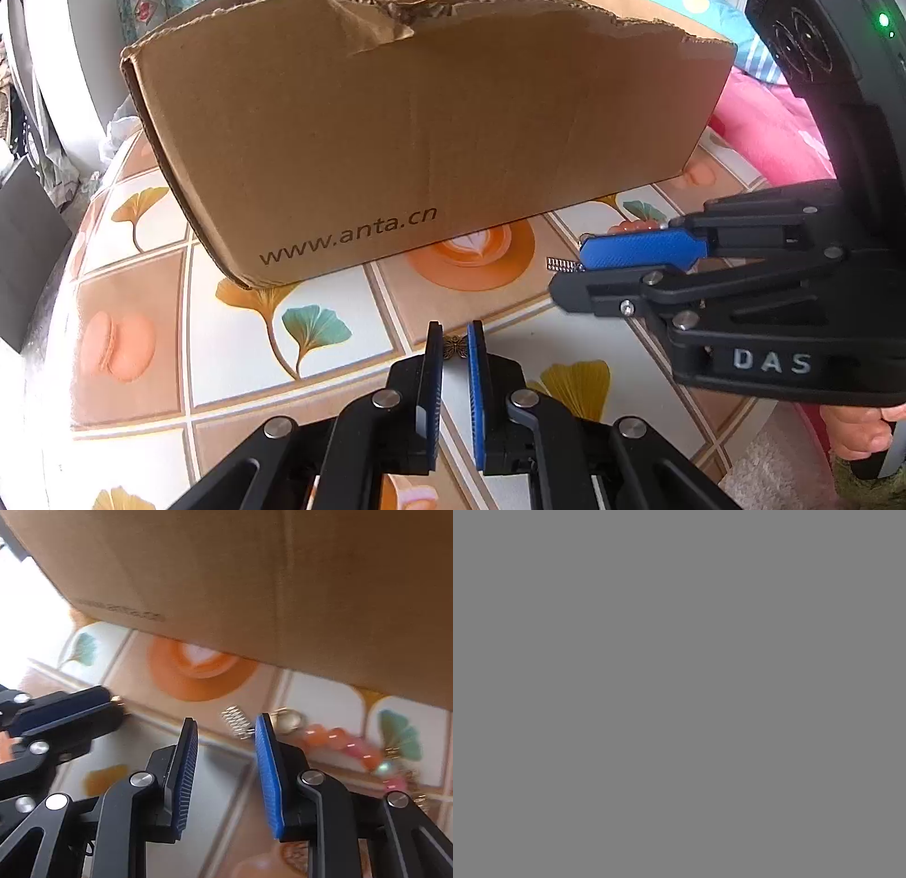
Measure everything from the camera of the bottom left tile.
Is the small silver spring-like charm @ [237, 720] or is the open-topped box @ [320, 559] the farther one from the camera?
the small silver spring-like charm
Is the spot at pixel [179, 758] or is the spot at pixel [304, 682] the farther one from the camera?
the spot at pixel [304, 682]
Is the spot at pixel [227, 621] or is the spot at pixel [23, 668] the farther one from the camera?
the spot at pixel [23, 668]
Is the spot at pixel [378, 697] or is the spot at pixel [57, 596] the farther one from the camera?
the spot at pixel [57, 596]
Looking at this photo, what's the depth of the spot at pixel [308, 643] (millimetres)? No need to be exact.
114 millimetres
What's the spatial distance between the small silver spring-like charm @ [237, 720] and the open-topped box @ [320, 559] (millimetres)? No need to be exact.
85 millimetres
